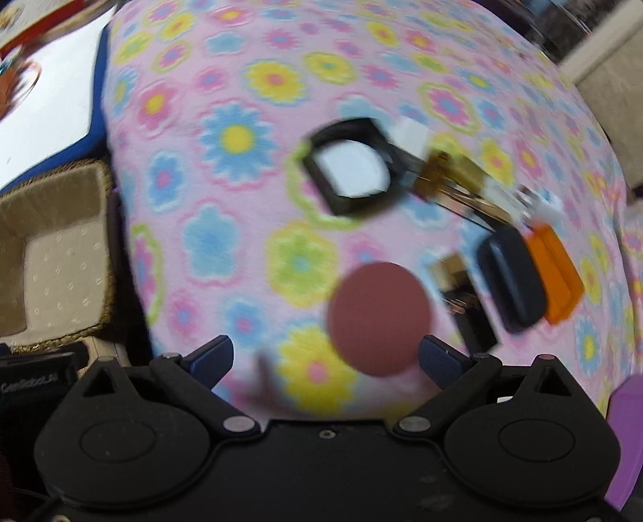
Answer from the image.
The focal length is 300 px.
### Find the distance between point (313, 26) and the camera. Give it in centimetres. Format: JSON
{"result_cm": 27.5}

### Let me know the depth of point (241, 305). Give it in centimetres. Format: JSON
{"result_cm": 19.1}

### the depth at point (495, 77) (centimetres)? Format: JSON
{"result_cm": 33.1}

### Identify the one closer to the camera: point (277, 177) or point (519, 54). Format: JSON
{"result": "point (277, 177)"}

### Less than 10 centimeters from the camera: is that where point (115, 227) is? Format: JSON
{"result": false}

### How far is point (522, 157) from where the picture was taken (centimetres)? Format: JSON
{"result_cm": 28.6}

